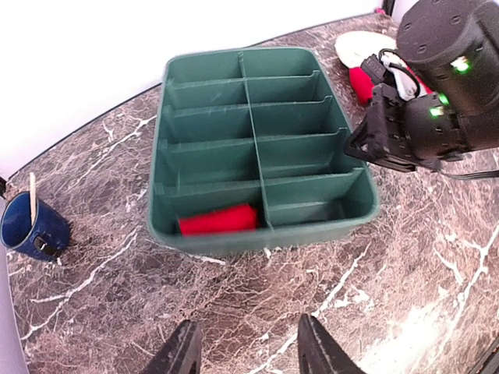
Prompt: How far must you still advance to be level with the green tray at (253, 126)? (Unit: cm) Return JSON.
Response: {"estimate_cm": 29.3}

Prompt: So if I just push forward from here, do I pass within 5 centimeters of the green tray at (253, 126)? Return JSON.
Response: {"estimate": true}

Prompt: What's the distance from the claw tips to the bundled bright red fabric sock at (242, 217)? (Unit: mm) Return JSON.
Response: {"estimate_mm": 205}

